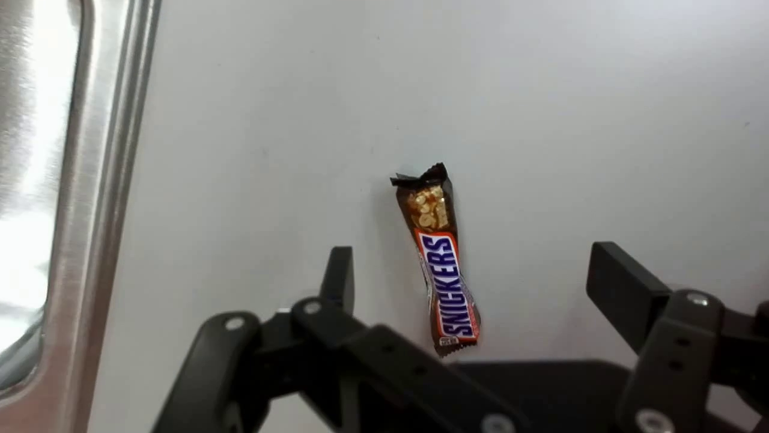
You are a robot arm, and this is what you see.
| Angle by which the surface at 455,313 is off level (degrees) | 11° |
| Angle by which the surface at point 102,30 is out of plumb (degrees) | 86° |
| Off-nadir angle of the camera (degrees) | 20° |
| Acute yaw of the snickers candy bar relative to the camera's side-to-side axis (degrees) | 76° |
